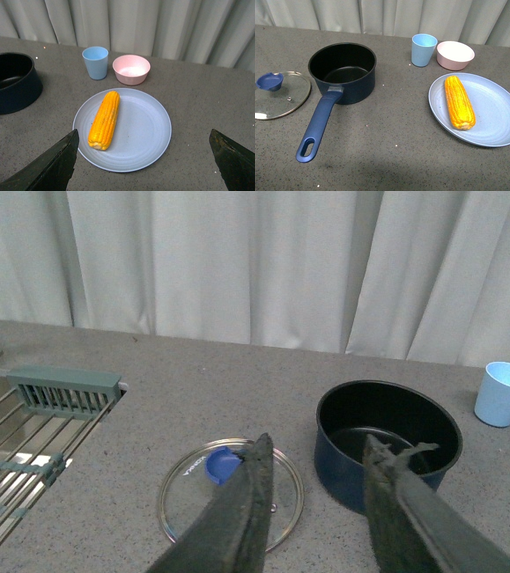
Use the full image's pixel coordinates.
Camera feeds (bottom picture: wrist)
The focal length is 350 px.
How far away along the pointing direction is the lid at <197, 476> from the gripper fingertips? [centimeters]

24.1

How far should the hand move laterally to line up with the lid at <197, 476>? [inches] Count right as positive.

-4.5

